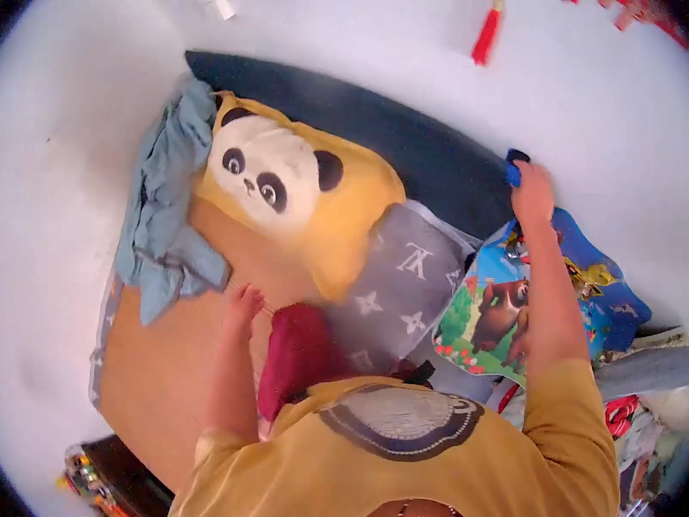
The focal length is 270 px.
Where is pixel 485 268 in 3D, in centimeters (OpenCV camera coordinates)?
(40.9, 3.0, 69.6)

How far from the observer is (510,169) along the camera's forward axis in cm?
44.2

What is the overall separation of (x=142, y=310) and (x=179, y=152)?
2.331 feet

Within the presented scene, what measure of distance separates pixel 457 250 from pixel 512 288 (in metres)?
0.216

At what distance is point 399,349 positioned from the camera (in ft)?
2.660

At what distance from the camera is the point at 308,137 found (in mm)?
695

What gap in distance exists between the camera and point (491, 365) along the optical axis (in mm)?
662

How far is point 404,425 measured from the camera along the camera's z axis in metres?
0.238

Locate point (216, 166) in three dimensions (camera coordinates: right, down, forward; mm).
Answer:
(-427, -306, 771)

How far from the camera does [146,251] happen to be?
884mm

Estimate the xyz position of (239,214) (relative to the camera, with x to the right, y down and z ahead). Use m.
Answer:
(-0.339, -0.140, 0.802)

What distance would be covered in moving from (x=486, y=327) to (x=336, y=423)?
623 millimetres

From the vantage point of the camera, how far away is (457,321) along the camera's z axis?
70.2cm

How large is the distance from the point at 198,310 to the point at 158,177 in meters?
0.536

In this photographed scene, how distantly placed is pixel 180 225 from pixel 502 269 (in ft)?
3.625

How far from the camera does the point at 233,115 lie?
72.4cm

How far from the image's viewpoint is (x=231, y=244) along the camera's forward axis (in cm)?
85.1
